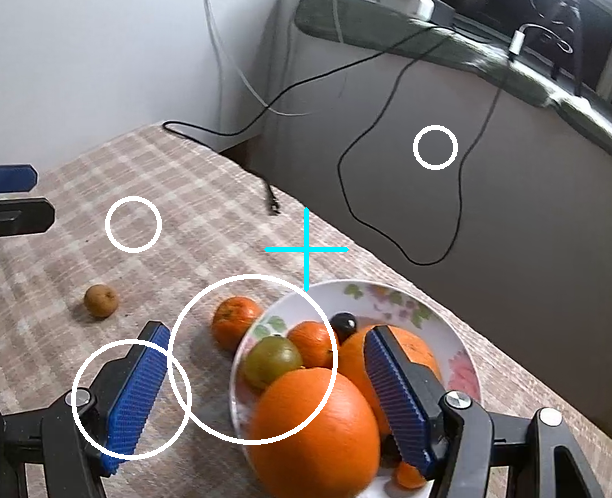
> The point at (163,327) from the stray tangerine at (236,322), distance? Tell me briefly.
Around 118 millimeters.
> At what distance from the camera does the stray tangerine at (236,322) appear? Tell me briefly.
That's 226 millimeters.
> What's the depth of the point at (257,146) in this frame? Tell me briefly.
About 722 millimeters.
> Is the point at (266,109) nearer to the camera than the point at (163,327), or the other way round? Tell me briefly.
It looks like the point at (163,327) is nearer.
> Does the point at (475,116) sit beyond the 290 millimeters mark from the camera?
Yes
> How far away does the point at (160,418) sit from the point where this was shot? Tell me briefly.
Maybe 198 millimeters.
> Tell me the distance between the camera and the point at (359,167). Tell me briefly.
About 602 millimeters.
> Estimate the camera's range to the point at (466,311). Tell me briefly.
The camera is 618 millimeters from the point at (466,311).
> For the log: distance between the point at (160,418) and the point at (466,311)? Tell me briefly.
I get 585 millimeters.
